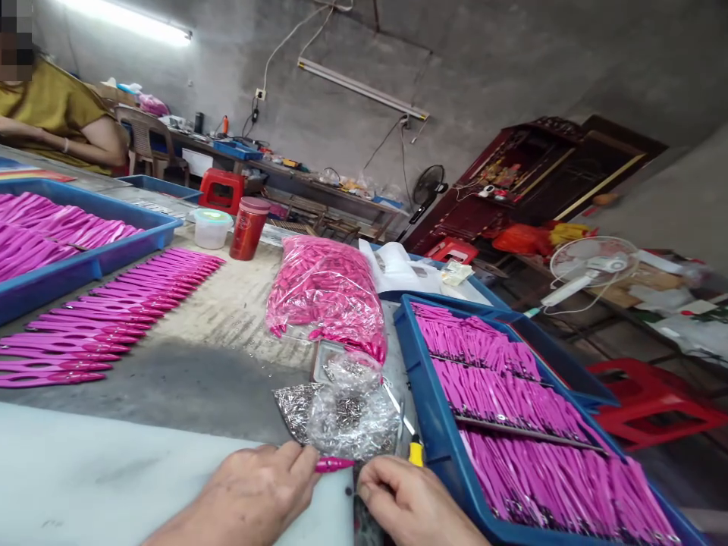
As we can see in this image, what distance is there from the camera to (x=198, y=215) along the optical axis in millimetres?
457

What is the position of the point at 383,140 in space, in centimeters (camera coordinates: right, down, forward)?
(16.9, -166.5, 234.1)

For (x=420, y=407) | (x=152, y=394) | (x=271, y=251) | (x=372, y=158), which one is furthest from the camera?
(x=372, y=158)

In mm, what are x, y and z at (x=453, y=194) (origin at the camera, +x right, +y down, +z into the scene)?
(854, -1019, 2537)

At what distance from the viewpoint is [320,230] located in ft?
7.401

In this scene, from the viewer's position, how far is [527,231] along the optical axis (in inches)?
93.16

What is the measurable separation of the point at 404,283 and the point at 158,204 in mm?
762

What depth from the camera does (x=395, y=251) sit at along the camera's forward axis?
0.787 meters

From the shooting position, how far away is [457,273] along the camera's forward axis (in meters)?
0.928

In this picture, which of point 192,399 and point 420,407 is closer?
point 192,399

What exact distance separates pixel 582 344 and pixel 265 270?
303.5 cm

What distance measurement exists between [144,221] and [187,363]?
0.428m

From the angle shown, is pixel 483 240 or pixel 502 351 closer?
pixel 502 351

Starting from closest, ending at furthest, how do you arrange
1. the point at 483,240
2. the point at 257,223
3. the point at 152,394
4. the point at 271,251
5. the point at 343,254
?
the point at 152,394 < the point at 257,223 < the point at 343,254 < the point at 271,251 < the point at 483,240

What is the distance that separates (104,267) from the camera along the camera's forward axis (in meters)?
0.319

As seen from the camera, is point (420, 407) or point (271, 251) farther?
point (271, 251)

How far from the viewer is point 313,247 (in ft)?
1.780

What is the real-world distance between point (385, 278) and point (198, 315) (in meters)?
0.430

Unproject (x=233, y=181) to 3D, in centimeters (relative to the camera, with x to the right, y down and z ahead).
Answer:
(-101.4, -94.9, 171.0)

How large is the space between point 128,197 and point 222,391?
780mm

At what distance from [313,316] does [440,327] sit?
259 mm

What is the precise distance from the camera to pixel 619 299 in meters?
1.965

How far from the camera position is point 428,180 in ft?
7.696
